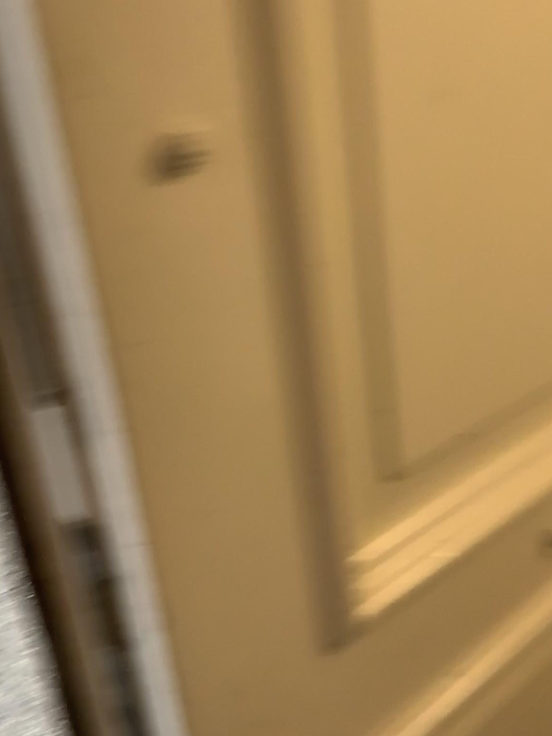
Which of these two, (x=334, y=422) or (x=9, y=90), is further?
(x=334, y=422)

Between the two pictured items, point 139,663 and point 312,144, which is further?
point 139,663

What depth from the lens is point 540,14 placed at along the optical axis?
531 millimetres

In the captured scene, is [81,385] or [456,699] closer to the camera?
[81,385]

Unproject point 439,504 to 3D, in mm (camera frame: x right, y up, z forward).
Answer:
(138, -116, 651)

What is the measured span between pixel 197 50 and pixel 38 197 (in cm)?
11

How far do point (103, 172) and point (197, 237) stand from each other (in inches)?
2.7

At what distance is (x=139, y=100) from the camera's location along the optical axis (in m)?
0.38

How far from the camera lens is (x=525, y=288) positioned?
22.3 inches

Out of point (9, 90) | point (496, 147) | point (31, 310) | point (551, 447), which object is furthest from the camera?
point (551, 447)

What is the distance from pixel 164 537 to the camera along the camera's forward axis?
0.46m

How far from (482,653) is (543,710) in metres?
0.20

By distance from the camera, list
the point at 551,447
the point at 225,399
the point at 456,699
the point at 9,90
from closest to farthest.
the point at 9,90, the point at 225,399, the point at 551,447, the point at 456,699

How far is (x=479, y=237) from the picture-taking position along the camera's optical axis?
58 cm

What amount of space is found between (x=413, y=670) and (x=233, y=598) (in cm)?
28

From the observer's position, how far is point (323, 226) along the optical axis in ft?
1.49

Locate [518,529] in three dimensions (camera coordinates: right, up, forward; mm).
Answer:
(193, -129, 613)

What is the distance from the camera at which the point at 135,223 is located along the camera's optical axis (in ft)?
1.27

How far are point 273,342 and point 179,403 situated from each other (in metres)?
0.06

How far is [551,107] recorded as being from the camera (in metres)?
0.53

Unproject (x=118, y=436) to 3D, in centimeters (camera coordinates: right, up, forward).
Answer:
(-9, -4, 44)

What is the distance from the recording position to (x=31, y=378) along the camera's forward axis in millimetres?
420

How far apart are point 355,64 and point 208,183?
159 mm
